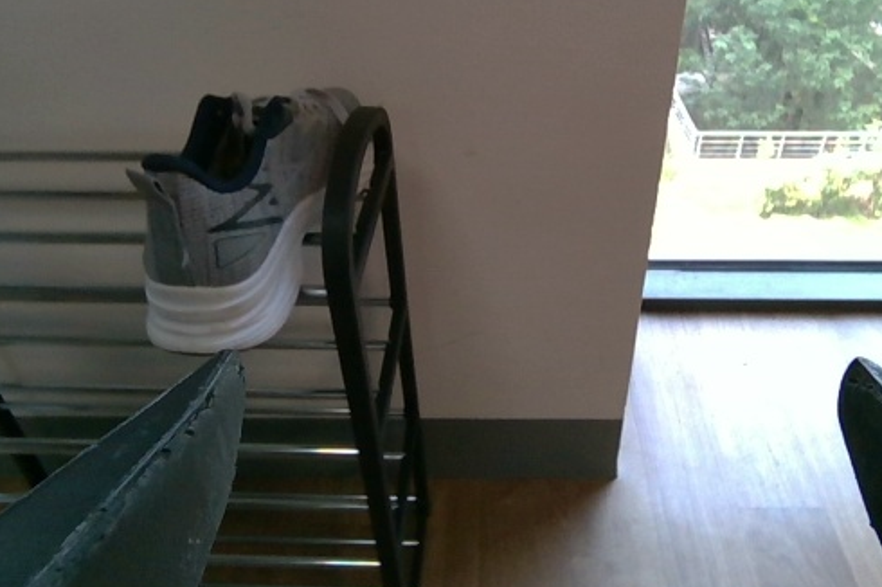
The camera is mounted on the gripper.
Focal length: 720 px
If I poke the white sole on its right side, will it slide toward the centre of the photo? no
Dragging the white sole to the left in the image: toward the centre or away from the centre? away from the centre
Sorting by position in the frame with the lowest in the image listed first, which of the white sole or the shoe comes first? the white sole
